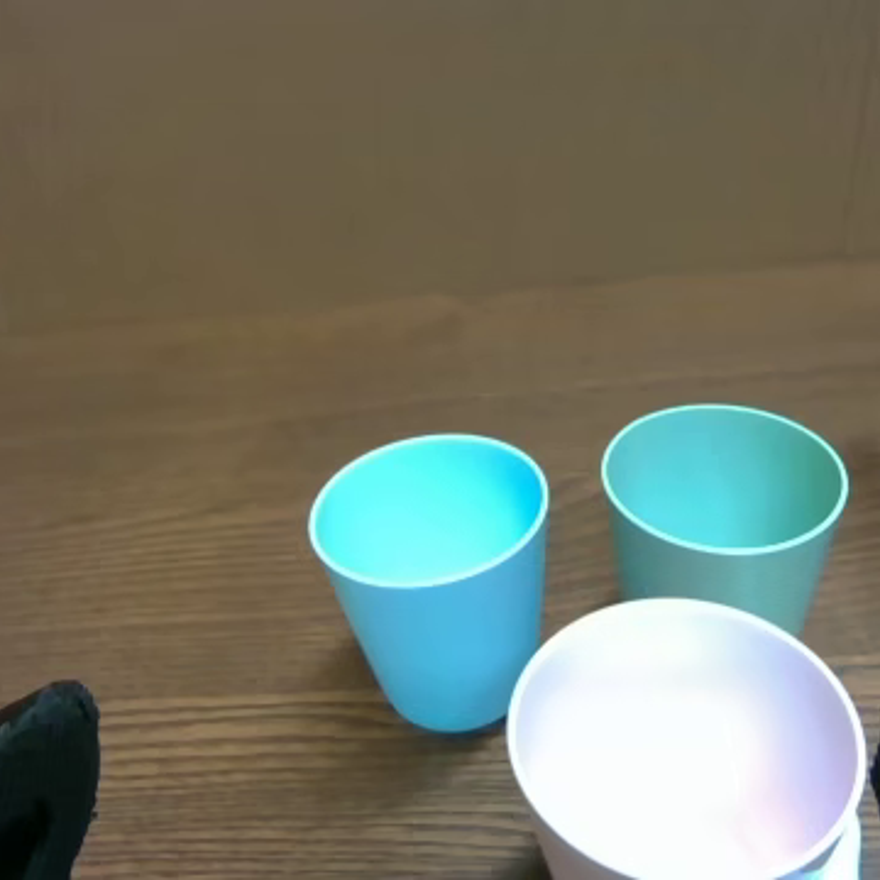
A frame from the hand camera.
Would the green cup @ (727, 485) appear on the left or right if this photo were shown mirrored?
left

To touch the green cup @ (727, 485) and then the blue cup @ (429, 512), should the gripper travel to the right or left?
left

